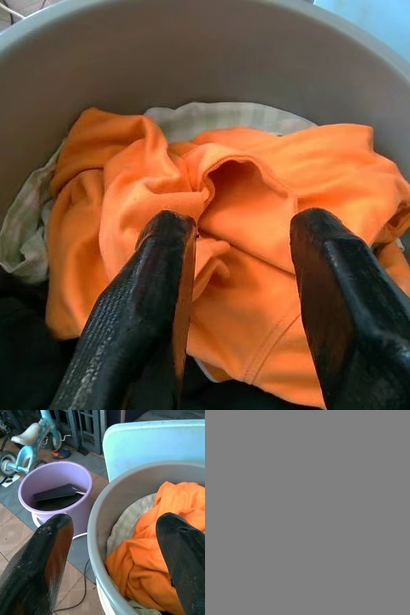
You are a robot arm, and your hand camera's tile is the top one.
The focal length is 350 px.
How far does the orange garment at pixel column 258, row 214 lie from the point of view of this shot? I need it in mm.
roughly 194mm
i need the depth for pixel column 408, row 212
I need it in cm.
roughly 22cm
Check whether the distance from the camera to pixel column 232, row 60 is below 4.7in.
no
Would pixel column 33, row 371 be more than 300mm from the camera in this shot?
no
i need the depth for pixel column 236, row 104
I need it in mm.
roughly 284mm
